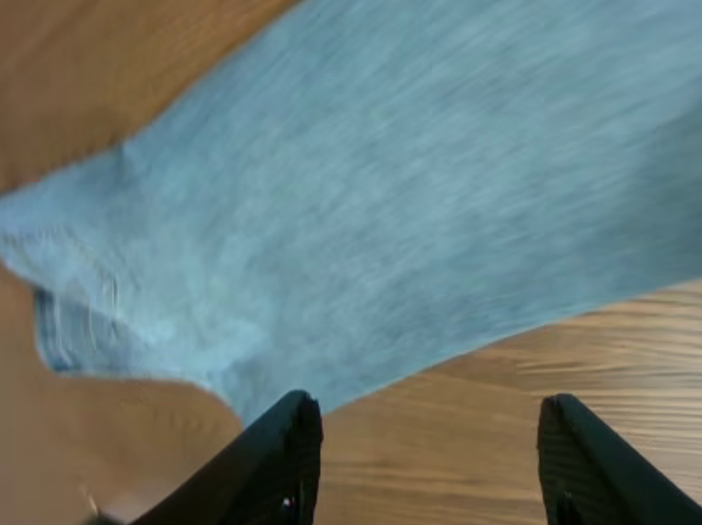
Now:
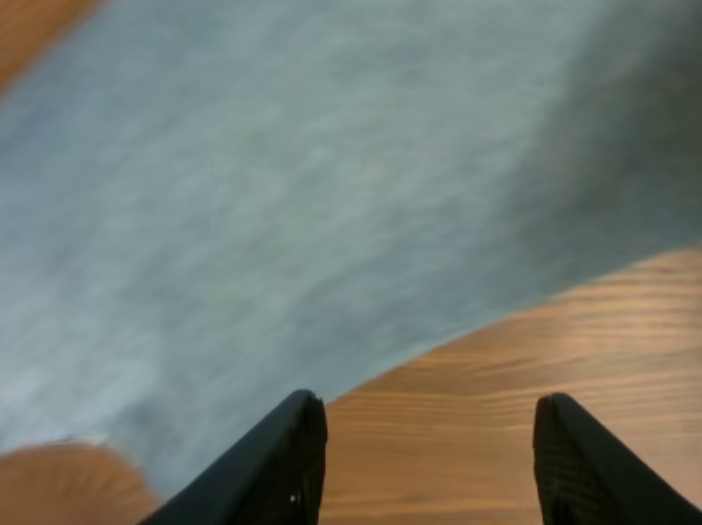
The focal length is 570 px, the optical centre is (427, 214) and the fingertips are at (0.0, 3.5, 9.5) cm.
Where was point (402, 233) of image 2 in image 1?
[479, 237]
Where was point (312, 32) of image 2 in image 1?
[426, 64]
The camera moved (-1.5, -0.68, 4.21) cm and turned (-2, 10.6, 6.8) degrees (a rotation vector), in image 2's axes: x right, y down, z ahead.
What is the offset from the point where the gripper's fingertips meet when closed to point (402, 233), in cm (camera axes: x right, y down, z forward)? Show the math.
Same point in image 1: (479, 237)
Lens distortion: small
Without the rotation = (479, 237) rotated by (2, -10.6, -6.8) degrees = (375, 217)
Parallax in x = 375 - 402 = -27 px
Pixels from centre = 375 - 427 = -52 px
Depth = (focal length · move right - pixels from centre · move ahead) / parallax = (570 · (-1.5) - (-52) · 4.21) / (-27) = (-855 - (-218.92)) / (-27) = -636.08 / (-27) = 23.6 cm
Right of the camera = (x - centre x) · depth / focal length = (402 - 427) · 23.6 / 570 = -1.0 cm
Down from the camera = (y - centre y) · depth / focal length = (233 - 214) · 23.6 / 570 = 0.8 cm
From the fingertips = (right, down, depth) - fingertips = (-1.0, 0.8, 23.6) - (0.0, 3.5, 9.5) = (-1.0, -2.7, 14.1) cm
Between the fingers? no
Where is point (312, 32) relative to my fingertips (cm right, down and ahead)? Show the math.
Same point in image 1: (426, 64)
Lens distortion: small
Without the rotation = (426, 64) rotated by (2, -10.6, -6.8) degrees = (299, 47)
Parallax in y = 47 - 32 = 15 px
Pixels from centre = 47 - 214 = -167 px
Depth = (focal length · move down - pixels from centre · move ahead) / parallax = (570 · (-0.68) - (-167) · 4.21) / 15 = (-387.6 - (-703.07)) / 15 = 315.47 / 15 = 21.0 cm
Right of the camera = (x - centre x) · depth / focal length = (312 - 427) · 21.0 / 570 = -4.2 cm
Down from the camera = (y - centre y) · depth / focal length = (32 - 214) · 21.0 / 570 = -6.7 cm
From the fingertips = (right, down, depth) - fingertips = (-4.2, -6.7, 21.0) - (0.0, 3.5, 9.5) = (-4.2, -10.2, 11.5) cm
Between the fingers? no
